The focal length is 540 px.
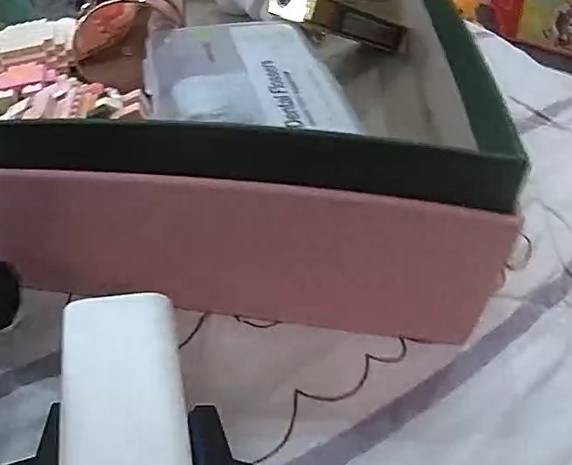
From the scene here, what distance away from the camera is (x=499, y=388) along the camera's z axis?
0.130 m

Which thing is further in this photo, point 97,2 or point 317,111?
point 97,2

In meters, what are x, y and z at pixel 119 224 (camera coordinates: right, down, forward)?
(-0.038, -0.002, 0.121)

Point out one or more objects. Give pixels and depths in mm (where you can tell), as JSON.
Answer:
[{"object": "white rectangular power bank", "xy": [127, 431], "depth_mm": 87}, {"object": "red box", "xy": [564, 10]}]

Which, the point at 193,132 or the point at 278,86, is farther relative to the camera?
the point at 278,86

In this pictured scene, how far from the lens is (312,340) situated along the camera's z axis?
0.138m

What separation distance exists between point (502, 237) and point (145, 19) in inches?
5.91

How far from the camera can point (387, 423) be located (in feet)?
0.402

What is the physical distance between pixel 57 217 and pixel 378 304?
0.081 meters

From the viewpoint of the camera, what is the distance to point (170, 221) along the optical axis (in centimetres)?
11.9

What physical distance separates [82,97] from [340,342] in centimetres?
9.9

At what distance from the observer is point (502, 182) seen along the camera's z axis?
0.106 m

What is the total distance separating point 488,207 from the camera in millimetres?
109

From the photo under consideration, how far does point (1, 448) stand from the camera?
0.109m

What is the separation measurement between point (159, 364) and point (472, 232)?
0.235 ft

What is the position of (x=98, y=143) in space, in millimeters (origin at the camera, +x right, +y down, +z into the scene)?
(-39, -19, 108)

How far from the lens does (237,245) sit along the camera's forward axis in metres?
0.123

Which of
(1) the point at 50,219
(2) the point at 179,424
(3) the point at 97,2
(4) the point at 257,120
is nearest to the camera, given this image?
(2) the point at 179,424
